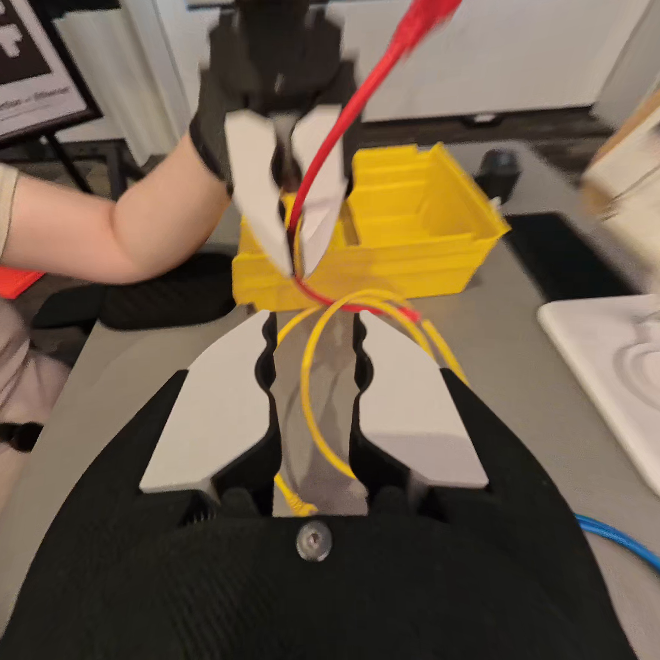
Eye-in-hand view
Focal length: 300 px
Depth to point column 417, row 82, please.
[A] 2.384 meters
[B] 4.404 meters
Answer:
[A] 2.384 meters
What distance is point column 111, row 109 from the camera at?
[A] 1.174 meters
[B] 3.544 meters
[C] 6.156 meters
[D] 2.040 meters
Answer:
[D] 2.040 meters
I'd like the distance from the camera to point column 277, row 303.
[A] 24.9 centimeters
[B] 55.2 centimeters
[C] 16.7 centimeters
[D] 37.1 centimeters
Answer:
[D] 37.1 centimeters
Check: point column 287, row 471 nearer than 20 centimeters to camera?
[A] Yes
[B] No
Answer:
[B] No
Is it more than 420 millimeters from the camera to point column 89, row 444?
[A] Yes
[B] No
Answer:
[B] No
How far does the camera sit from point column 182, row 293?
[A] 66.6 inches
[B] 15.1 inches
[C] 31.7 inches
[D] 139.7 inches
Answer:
[B] 15.1 inches
